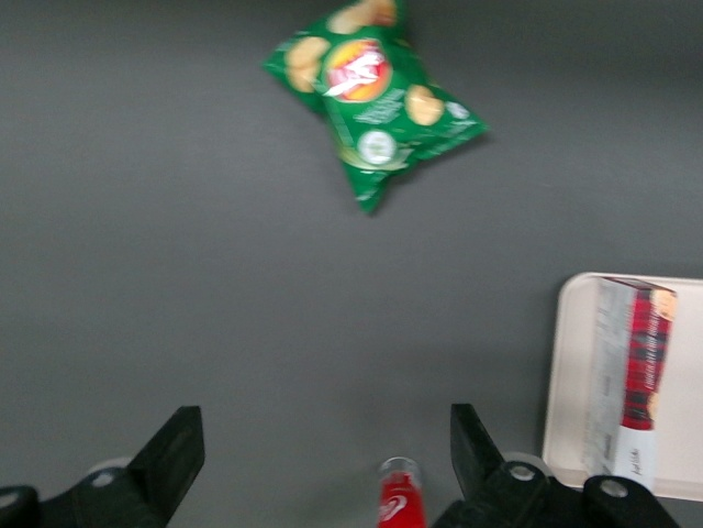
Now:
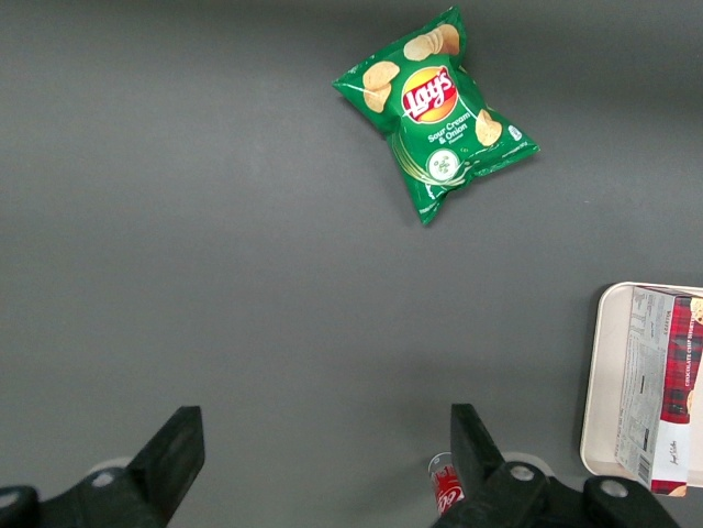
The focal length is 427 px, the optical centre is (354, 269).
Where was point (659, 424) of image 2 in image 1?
[620, 430]
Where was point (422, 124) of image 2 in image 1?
[350, 104]
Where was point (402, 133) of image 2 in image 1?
[334, 115]
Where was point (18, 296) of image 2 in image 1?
out of view
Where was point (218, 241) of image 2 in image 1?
[154, 235]
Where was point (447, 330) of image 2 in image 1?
[396, 327]
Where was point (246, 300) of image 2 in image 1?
[185, 297]
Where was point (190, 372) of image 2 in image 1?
[131, 371]
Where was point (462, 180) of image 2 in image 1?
[405, 164]
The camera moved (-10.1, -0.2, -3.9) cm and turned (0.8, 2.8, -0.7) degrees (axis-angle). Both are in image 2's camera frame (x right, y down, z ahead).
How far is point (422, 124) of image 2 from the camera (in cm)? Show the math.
Match in image 1: (350, 104)
Lens distortion: small
With the camera's turn undone = (350, 104) rotated by (-0.8, -2.8, 0.7) degrees = (331, 110)
Parallax in x = 331 − 422 = -91 px
Pixels from centre = 331 − 354 = -23 px
Depth = (focal length × move right − pixels from centre × move ahead) ÷ parallax = (427 × (-10.1) − (-23) × (-3.9)) ÷ (-91) = (-4312.7 − 89.7) ÷ (-91) = -4402.4 ÷ (-91) = 48.4 cm
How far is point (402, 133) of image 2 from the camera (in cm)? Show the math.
Match in image 1: (334, 115)
Lens distortion: small
With the camera's turn undone = (334, 115) rotated by (-0.8, -2.8, 0.7) degrees = (315, 121)
Parallax in x = 315 − 402 = -87 px
Pixels from centre = 315 − 354 = -39 px
Depth = (focal length × move right − pixels from centre × move ahead) ÷ parallax = (427 × (-10.1) − (-39) × (-3.9)) ÷ (-87) = (-4312.7 − 152.1) ÷ (-87) = -4464.8 ÷ (-87) = 51.3 cm
